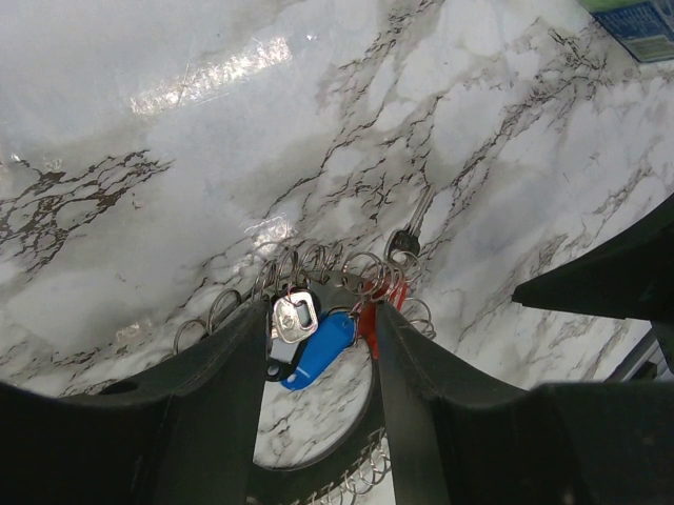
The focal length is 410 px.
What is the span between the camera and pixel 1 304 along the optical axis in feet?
0.47

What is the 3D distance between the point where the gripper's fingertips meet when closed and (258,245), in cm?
5.7

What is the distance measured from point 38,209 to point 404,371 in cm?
13.7

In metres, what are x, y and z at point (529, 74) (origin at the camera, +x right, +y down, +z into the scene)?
(0.123, -0.119, 0.266)

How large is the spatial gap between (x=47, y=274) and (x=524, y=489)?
16.6 centimetres

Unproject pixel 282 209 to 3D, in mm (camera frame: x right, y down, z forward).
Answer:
(-27, -22, 193)

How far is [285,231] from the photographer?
0.20 meters

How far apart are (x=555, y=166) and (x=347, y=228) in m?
0.19

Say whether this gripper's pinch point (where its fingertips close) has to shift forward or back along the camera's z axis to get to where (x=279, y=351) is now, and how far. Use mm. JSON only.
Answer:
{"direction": "forward", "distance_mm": 52}

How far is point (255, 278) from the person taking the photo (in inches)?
7.60

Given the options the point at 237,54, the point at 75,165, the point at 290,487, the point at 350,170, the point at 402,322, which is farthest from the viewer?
the point at 290,487

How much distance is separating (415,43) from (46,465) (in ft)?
0.75

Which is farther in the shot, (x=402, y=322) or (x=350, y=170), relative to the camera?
(x=350, y=170)

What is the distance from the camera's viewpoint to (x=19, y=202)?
0.14 m

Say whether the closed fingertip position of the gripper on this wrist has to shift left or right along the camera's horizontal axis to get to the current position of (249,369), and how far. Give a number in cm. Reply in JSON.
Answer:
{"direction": "left", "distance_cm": 1.7}

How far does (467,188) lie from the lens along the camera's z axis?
25.7 centimetres

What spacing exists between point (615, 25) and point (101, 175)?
34.6 centimetres

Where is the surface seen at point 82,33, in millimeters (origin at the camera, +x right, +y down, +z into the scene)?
(-87, -76, 138)

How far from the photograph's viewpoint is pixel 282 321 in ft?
0.65

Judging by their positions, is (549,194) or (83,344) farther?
(549,194)

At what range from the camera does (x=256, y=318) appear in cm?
12.4

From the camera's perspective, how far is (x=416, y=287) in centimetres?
25.3

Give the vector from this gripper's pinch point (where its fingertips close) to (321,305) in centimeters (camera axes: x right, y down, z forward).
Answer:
(-0.3, 0.6, 6.4)

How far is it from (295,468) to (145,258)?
147mm

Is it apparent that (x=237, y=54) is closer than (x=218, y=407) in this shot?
No

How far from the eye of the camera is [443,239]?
0.841 ft

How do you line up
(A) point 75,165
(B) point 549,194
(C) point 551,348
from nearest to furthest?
(A) point 75,165, (B) point 549,194, (C) point 551,348
